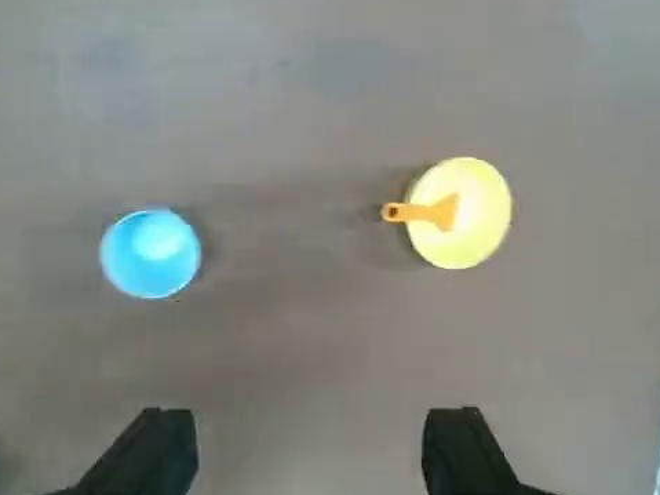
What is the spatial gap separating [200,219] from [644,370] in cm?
64.6

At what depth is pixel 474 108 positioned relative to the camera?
578 millimetres

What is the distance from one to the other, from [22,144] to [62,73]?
7.2cm

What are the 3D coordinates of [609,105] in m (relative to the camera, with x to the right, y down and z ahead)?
(0.332, -0.168, 0.619)

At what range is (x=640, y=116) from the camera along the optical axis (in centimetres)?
63.3

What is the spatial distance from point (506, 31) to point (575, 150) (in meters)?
0.166

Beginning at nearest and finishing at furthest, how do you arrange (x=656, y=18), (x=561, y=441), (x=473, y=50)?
1. (x=473, y=50)
2. (x=656, y=18)
3. (x=561, y=441)

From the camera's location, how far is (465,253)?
1.921 feet

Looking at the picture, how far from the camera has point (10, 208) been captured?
49.1cm

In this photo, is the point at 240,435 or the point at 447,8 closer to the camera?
the point at 447,8

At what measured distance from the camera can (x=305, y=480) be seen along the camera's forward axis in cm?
64.4

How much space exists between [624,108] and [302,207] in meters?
0.408

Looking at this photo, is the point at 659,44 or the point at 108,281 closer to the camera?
the point at 108,281

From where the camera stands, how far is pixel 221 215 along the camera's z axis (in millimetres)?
539

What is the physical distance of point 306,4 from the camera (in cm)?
51.0

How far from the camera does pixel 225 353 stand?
577mm

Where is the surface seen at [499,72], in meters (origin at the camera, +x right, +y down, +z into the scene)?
(0.185, -0.191, 0.575)

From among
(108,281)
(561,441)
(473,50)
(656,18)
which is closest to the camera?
(108,281)

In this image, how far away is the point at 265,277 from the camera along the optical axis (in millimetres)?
567

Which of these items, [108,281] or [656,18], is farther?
[656,18]

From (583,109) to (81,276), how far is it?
1.887 feet

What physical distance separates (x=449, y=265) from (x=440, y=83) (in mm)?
194

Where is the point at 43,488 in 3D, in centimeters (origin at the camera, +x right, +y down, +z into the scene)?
(-30.4, 25.7, 57.0)
